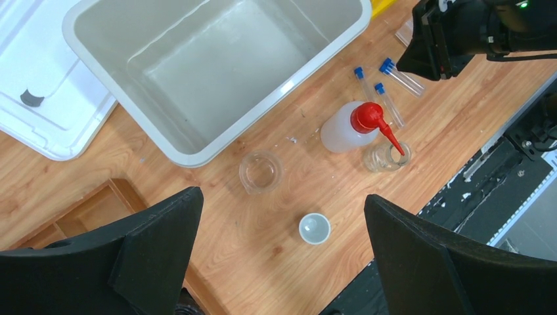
**i need the depth for the tiny white cup
A: 4.9 cm
B: 10.0 cm
C: 41.8 cm
D: 20.5 cm**
C

**Sideways, where's the tiny white cup compared to the fingertips?
A: 4.6 cm to the right
B: 4.6 cm to the left**
A

